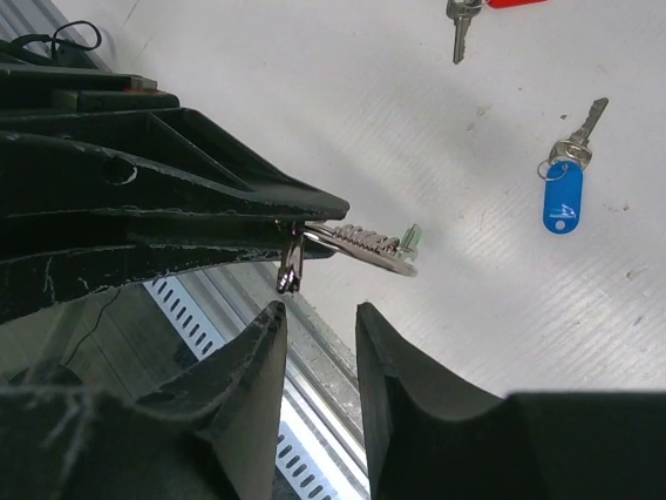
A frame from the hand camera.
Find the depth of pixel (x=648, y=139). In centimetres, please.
29.1 centimetres
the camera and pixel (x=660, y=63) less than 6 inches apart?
nope
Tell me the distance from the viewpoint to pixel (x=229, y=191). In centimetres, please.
14.5 centimetres
